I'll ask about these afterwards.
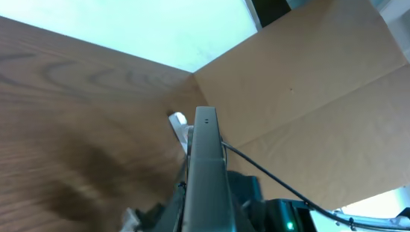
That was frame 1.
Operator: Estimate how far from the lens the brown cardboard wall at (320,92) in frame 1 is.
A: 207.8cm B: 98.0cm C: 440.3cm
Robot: B
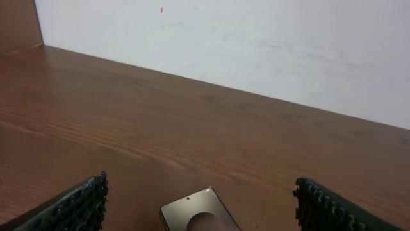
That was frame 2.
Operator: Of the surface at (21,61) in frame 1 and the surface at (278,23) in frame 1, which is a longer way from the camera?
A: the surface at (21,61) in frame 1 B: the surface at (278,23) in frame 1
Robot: B
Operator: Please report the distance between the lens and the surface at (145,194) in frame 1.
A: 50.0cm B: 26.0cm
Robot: A
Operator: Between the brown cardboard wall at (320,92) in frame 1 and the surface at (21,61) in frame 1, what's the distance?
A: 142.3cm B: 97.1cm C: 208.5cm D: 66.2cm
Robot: B
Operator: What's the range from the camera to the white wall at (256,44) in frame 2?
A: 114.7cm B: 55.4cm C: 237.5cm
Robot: B
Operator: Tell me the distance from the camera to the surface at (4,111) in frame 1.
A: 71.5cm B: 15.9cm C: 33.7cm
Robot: C
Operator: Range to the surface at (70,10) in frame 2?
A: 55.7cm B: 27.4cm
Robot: A
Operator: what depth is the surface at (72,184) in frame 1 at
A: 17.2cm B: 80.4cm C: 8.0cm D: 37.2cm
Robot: D
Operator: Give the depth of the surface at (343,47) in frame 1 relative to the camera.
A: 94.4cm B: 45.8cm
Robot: A
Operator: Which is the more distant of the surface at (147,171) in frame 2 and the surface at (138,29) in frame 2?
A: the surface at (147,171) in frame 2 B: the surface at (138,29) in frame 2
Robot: B
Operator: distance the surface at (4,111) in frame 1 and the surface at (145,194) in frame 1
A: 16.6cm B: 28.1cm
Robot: B
